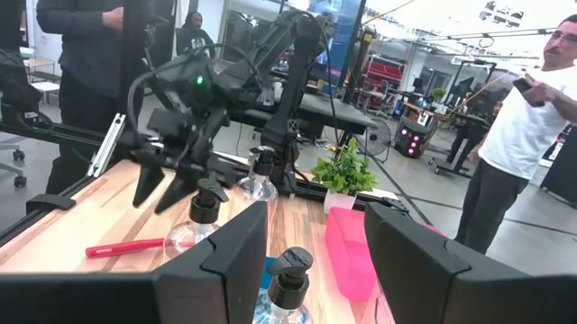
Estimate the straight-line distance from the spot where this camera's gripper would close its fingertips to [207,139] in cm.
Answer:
37.5

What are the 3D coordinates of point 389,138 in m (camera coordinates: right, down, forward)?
(1.763, -0.452, 5.134)

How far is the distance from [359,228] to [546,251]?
375.6 centimetres

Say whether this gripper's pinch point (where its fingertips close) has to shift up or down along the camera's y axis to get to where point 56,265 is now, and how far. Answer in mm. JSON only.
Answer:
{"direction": "down", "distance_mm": 114}

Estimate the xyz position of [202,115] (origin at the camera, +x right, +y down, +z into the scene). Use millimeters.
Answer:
(-135, -76, 461)

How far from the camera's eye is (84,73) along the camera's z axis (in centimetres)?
95.4

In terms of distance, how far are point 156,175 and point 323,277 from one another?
0.322 metres

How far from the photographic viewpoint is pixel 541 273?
2.714 metres

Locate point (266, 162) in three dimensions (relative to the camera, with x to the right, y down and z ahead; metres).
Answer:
(-0.036, -0.003, 0.480)

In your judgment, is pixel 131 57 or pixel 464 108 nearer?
pixel 131 57

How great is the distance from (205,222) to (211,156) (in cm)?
16.6

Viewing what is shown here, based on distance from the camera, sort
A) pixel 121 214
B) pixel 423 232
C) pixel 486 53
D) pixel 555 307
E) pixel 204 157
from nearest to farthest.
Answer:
pixel 555 307
pixel 423 232
pixel 204 157
pixel 121 214
pixel 486 53

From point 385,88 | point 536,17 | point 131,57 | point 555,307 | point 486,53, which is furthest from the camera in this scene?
point 385,88

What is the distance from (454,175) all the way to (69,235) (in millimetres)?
5675

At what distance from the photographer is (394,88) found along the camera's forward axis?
4.758 metres

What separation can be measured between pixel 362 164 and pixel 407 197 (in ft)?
10.596

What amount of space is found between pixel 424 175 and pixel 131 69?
4.802 m

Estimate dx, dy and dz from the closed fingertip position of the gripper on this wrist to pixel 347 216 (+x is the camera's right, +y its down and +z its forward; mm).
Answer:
(113, 92, 512)

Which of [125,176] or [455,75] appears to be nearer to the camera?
[125,176]

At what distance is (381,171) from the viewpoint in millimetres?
4298

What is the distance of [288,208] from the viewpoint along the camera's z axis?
69.6cm

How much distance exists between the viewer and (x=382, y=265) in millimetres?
91

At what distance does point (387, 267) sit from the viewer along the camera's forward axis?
0.288ft

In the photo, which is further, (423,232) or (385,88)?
(385,88)

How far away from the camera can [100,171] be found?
1.955ft

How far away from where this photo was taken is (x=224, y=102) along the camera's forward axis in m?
0.485

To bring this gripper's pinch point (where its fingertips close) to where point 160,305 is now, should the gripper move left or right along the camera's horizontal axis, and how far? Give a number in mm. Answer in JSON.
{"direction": "left", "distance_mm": 27}
